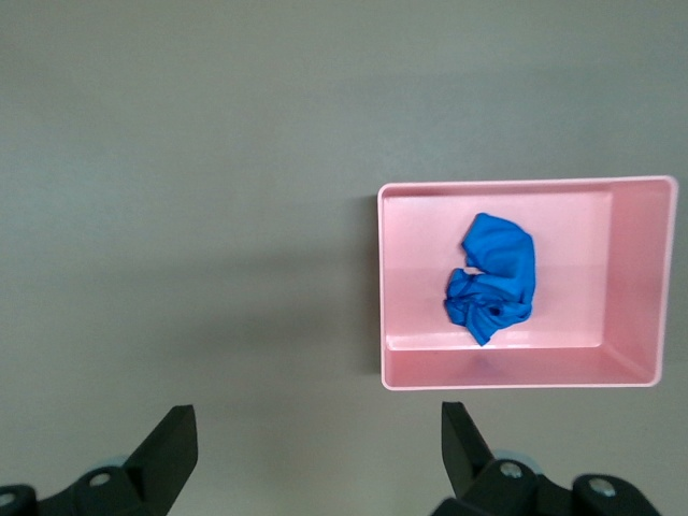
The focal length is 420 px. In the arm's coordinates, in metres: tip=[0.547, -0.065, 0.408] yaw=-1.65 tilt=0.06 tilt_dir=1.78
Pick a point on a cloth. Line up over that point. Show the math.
Cloth: at (488, 301)
Where the gripper would land: (353, 263)
Error right in the picture ≈ 0.174 m
Error up in the picture ≈ -0.045 m
Picture right, in the arm's axes = (cos(yaw), sin(yaw)) = (cos(-1.65), sin(-1.65)) = (-0.079, -0.997)
Picture up, in the arm's axes = (-sin(yaw), cos(yaw)) = (0.997, -0.079)
Move = error right * picture right + error up * picture up = 0.174 * (-0.079, -0.997) + (-0.045) * (0.997, -0.079) = (-0.059, -0.170) m
Goal = tip + move = (0.547, -0.065) + (-0.059, -0.170) = (0.488, -0.235) m
Distance to move = sqrt((-0.059)^2 + (-0.170)^2) = 0.180 m
Lined up already (within 0.02 m)? 0.180 >= 0.02, so no
